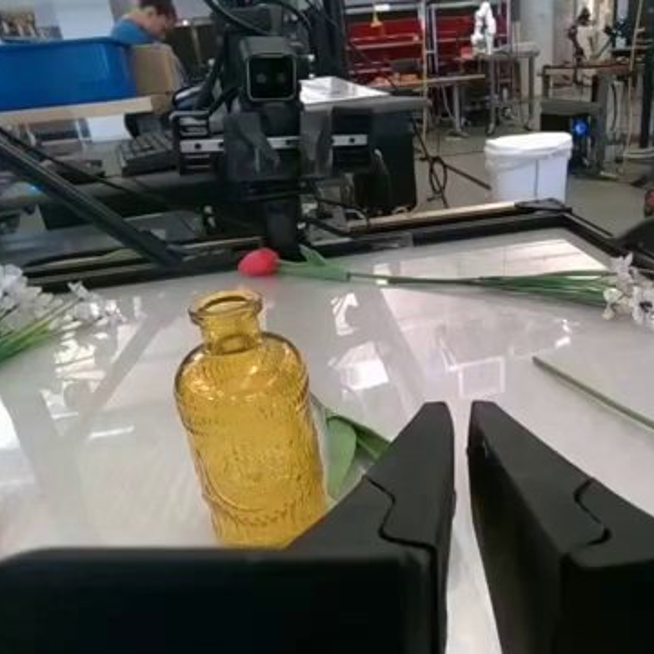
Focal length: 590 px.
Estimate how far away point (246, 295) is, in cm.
28.0
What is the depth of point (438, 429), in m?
0.09
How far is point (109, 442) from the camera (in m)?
0.40
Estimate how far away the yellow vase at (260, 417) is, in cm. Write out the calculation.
True size ≈ 5.7 cm
Edges: (188, 428), (310, 410)
Size in the image = √((310 − 188)² + (428 − 410)²) = 123 px
Distance from the camera = focal length × true size ÷ size in the image = 590 × 5.7 ÷ 123 = 27.3 cm
